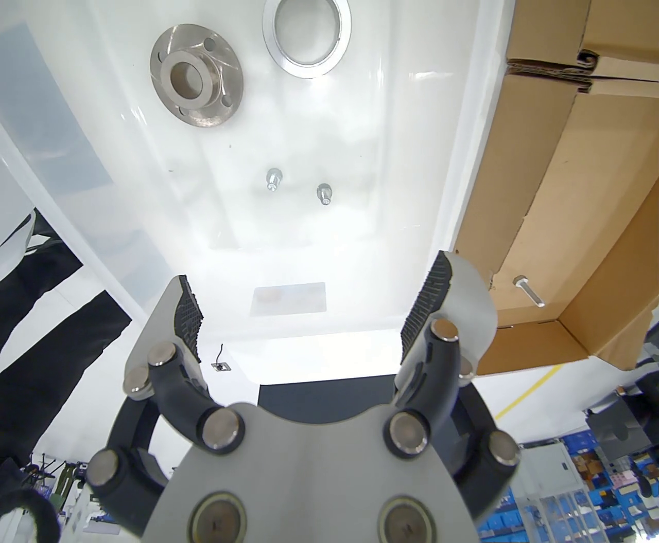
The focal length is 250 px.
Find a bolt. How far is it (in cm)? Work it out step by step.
Location: (527, 290)
Edges: (515, 277), (544, 303)
Size in pixels = √((544 − 515)² + (303 − 277)²) = 39 px
Physical size ≈ 4.1 cm
Distance from the camera = focal length × physical size ÷ size in pixels = 250 × 4.1 ÷ 39 = 26.3 cm
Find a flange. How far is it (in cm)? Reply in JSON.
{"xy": [195, 85], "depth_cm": 14.5}
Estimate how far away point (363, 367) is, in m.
0.423
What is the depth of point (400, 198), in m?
0.215
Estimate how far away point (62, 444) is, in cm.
313.9
